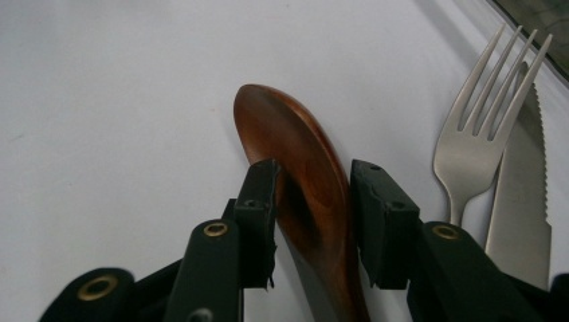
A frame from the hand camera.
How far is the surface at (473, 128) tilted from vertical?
~84 deg
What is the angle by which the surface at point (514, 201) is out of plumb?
~89 deg
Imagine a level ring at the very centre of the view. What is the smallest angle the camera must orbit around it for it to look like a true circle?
~21 deg
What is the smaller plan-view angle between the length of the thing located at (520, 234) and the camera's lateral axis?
~71 deg
